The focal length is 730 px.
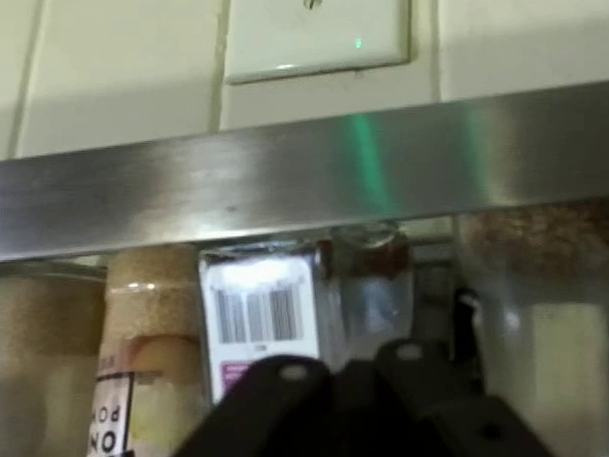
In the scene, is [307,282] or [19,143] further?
[19,143]

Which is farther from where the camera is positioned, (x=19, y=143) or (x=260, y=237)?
(x=19, y=143)

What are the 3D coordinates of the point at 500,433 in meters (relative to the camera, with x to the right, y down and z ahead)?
(0.026, 0.027, 0.093)

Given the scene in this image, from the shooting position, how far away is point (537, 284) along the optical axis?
0.491 ft

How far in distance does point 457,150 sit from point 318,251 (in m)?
0.04

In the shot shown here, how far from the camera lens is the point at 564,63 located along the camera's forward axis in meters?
0.23

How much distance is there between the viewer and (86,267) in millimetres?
219

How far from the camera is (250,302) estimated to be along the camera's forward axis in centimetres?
17.0

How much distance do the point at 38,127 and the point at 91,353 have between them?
0.401 feet

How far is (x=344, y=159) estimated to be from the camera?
0.494ft

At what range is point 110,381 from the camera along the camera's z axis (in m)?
0.19

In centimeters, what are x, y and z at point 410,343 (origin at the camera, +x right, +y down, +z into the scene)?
(1.9, 2.0, 12.7)

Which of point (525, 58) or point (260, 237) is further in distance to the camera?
point (525, 58)

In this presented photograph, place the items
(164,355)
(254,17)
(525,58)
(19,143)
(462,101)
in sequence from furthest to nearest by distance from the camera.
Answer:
(19,143) → (254,17) → (525,58) → (164,355) → (462,101)

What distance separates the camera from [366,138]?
15.0 centimetres

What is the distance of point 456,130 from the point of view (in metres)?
0.14

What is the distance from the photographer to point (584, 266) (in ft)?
0.48

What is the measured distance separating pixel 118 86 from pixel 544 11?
16.2cm

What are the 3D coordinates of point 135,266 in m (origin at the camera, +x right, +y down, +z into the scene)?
(-0.043, 0.010, 0.201)

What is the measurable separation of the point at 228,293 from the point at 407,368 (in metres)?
0.06

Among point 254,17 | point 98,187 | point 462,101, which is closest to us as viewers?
point 462,101

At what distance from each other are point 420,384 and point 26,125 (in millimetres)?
235

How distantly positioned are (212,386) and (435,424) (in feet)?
0.12
